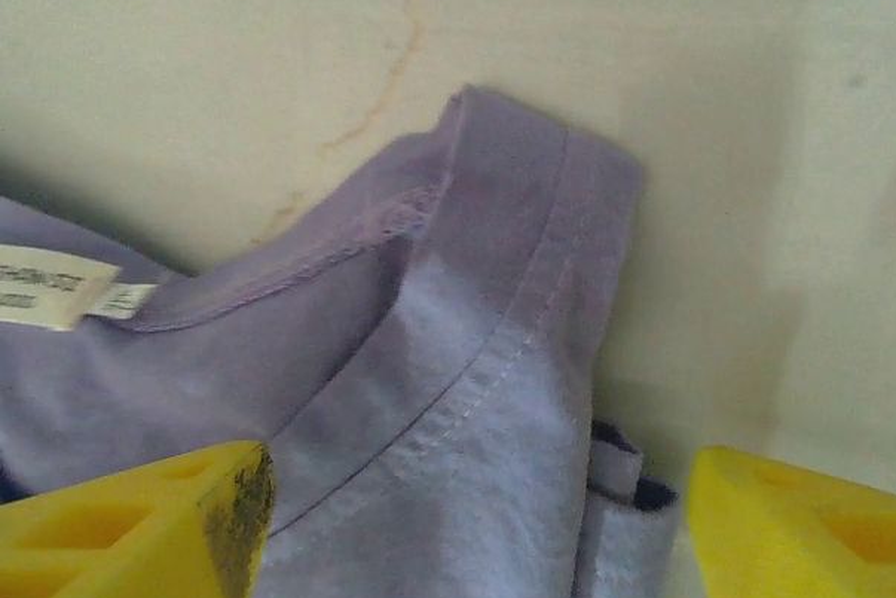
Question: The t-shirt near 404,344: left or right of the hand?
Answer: Left

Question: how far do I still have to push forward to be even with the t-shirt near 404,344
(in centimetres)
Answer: ~1.6 centimetres

